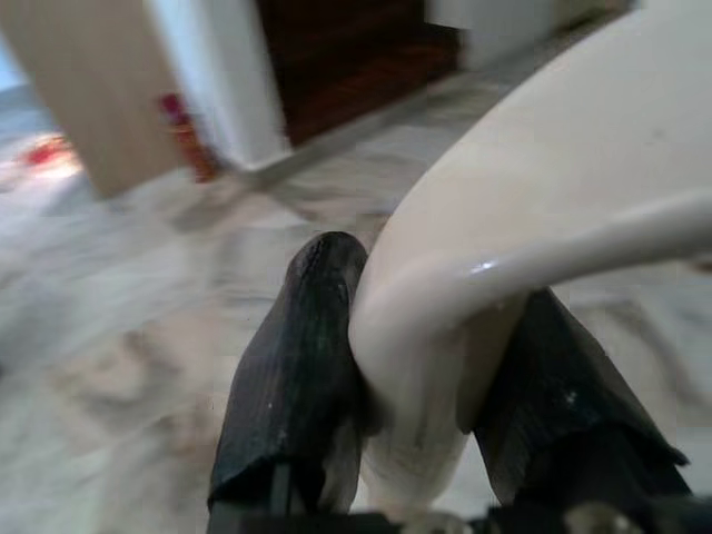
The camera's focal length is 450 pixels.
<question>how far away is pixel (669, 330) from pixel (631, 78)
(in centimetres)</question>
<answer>Approximately 104.1 cm.</answer>
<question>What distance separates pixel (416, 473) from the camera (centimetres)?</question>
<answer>8.3 cm.</answer>
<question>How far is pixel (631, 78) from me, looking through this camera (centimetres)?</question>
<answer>It's about 6.6 cm away.</answer>
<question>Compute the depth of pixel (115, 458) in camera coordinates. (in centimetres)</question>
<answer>About 87.4 cm from the camera.</answer>
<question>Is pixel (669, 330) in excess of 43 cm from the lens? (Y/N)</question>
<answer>Y.</answer>
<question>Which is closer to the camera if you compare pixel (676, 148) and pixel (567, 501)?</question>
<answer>Pixel (676, 148) is closer to the camera.</answer>
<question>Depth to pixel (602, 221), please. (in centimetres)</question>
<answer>Close to 6.2 cm.</answer>
